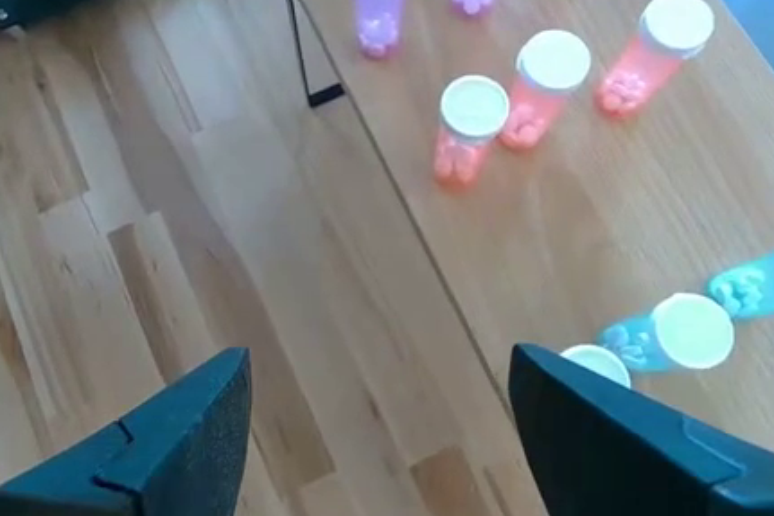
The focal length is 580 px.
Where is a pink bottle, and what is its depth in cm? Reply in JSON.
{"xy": [676, 24], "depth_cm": 23.1}
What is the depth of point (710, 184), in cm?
28.2
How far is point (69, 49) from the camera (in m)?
0.488
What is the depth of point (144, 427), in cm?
7.1
